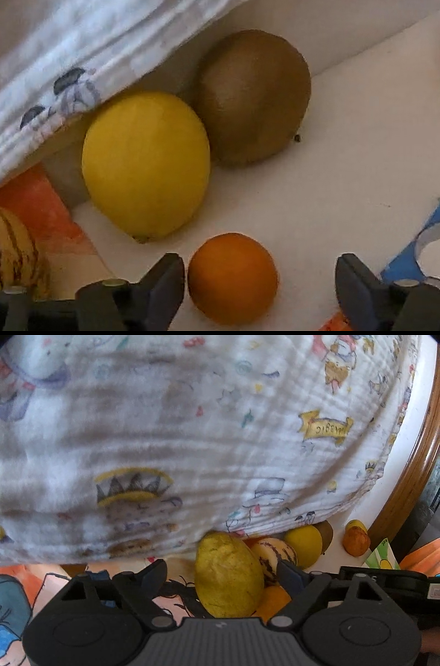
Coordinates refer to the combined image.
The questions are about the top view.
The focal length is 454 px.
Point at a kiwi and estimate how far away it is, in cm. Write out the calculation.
Pixel: (253, 96)
Edge pixels: (229, 35), (277, 154)
Size in pixels = sqrt((277 - 229)^2 + (154 - 35)^2) = 128 px
Real size: about 6.0 cm
Distance = focal length * real size / size in pixels = 454 * 6.0 / 128 = 21.3 cm
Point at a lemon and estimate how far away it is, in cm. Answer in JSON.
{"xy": [147, 165], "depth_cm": 17.3}
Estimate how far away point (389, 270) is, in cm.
17.0
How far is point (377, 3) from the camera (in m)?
0.27
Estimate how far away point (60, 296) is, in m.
0.17
